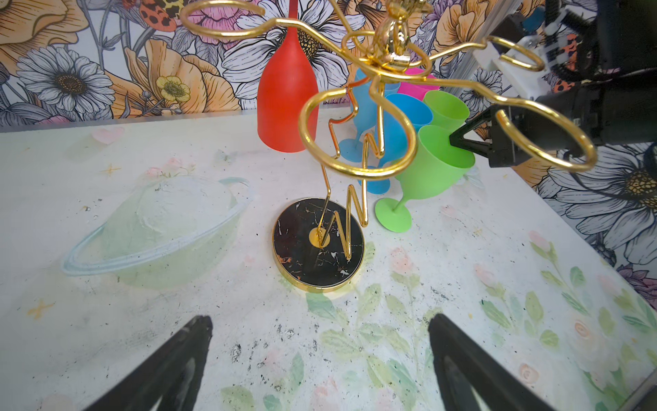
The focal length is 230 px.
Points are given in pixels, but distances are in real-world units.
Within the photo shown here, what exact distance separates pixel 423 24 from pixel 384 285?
61.9 cm

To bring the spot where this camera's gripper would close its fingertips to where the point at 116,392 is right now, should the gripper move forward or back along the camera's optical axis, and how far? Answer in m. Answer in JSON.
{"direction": "back", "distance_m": 0.037}

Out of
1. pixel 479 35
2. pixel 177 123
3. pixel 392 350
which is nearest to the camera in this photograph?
pixel 392 350

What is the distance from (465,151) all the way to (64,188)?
2.078 feet

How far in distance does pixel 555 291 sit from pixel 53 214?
0.85 m

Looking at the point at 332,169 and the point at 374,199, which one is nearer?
the point at 332,169

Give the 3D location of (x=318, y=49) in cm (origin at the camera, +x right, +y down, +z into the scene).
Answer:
(-0.4, -33.3, 55.4)

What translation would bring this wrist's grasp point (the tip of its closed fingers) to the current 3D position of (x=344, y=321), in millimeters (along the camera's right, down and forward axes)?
(36, 116, 240)

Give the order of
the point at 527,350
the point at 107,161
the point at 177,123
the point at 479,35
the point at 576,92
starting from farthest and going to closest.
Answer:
1. the point at 479,35
2. the point at 177,123
3. the point at 107,161
4. the point at 527,350
5. the point at 576,92

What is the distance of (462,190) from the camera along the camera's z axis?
1.758 feet

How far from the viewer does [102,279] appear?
31.4 cm

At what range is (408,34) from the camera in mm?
153

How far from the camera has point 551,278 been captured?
439mm

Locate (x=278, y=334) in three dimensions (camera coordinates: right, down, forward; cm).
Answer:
(-5.7, 17.2, 31.2)

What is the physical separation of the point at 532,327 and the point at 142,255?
0.62 metres

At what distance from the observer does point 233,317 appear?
31.4cm

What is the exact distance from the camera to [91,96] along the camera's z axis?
465 mm

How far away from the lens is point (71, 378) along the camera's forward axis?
0.836 ft

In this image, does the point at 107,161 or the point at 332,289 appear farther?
the point at 107,161

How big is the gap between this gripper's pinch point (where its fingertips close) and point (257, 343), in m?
0.26

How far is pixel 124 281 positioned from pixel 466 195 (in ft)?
2.13

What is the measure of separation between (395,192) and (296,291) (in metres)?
0.29

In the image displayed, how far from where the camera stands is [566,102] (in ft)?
0.73

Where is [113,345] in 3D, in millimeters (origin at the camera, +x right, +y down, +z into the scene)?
(-247, 166, 277)

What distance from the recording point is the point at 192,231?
1.224 ft

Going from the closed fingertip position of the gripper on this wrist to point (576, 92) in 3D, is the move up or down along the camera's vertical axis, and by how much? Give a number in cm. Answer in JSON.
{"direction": "up", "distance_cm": 14.4}

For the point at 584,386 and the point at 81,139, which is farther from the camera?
the point at 81,139
